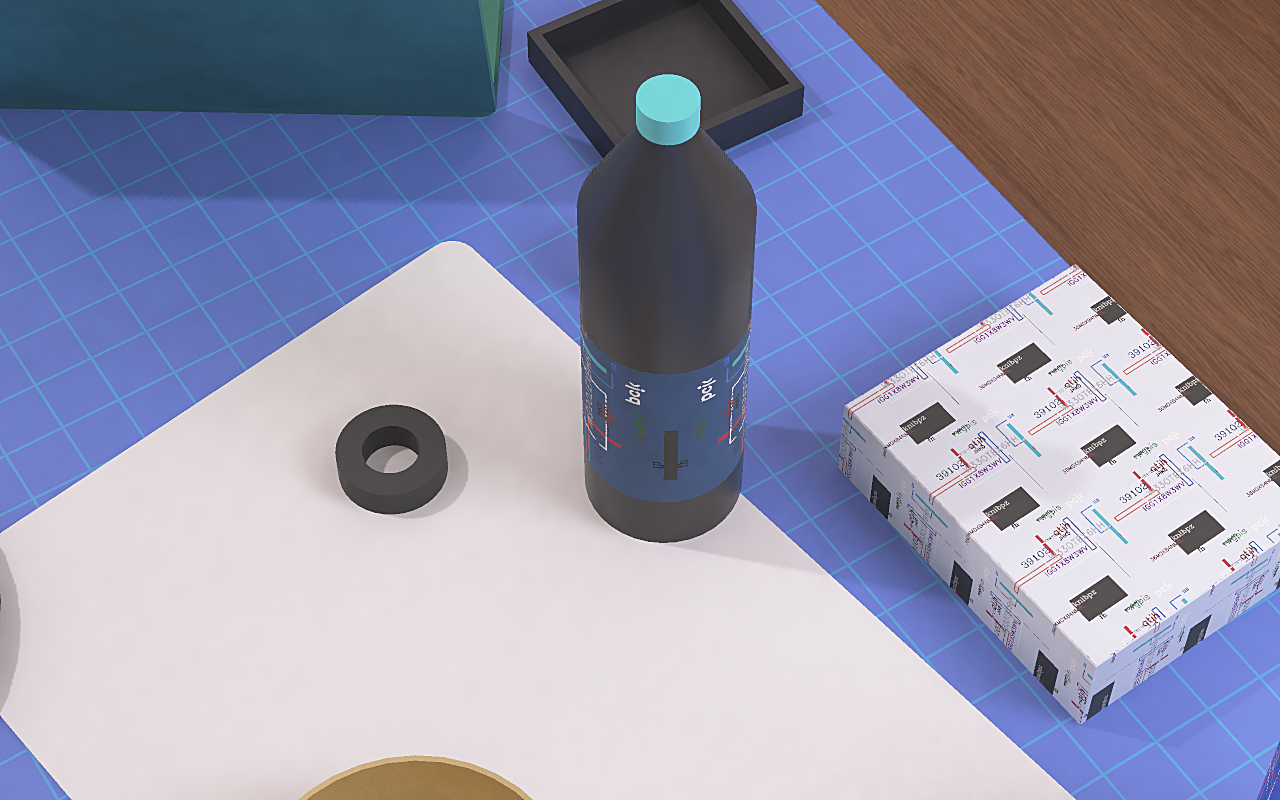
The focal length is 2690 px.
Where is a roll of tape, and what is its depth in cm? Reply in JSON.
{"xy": [396, 485], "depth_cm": 147.3}
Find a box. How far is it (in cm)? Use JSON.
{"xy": [1073, 489], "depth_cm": 142.3}
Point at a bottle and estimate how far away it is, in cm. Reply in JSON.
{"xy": [665, 321], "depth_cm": 131.3}
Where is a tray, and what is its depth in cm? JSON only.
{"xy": [664, 40], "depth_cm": 169.3}
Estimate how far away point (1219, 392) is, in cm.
236.0
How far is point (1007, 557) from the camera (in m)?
1.40
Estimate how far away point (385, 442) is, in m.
1.51
